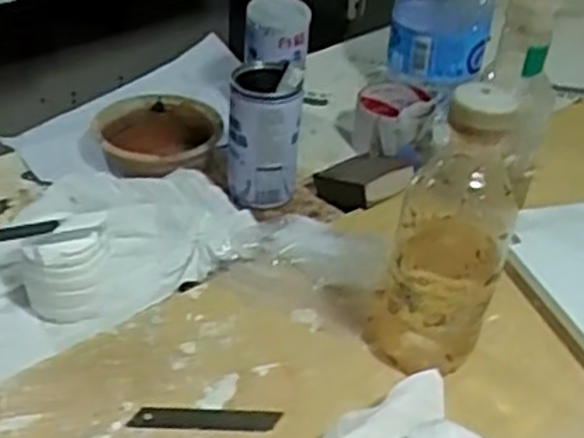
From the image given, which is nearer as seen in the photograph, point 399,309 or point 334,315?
point 399,309

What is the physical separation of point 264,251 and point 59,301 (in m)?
0.17

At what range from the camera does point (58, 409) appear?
55.1 cm

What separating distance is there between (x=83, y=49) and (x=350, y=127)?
86.3cm

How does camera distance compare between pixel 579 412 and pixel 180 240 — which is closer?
pixel 579 412

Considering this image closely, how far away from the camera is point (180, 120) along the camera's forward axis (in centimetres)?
84.8

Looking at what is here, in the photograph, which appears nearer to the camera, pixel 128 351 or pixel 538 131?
pixel 128 351

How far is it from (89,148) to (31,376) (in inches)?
12.36

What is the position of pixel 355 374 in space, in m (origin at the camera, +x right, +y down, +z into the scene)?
(0.045, 0.110, 0.582)

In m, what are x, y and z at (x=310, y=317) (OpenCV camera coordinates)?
(0.015, 0.076, 0.632)

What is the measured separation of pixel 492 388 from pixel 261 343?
16.9cm

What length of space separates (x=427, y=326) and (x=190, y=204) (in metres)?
0.27

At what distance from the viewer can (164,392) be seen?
1.869 feet

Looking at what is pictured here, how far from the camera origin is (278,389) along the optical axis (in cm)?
57.8

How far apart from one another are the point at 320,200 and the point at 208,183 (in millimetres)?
110

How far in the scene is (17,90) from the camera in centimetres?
159.9

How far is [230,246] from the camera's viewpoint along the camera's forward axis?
2.179 ft

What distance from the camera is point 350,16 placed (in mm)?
1695

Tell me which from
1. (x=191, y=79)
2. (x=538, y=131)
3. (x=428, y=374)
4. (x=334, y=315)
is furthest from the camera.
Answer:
(x=191, y=79)

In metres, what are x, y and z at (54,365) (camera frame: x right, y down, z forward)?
(-0.171, 0.106, 0.585)

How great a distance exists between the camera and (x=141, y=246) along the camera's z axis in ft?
2.32

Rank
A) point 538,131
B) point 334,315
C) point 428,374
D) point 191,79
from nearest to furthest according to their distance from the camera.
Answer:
point 428,374, point 334,315, point 538,131, point 191,79

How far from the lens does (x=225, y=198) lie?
0.78m
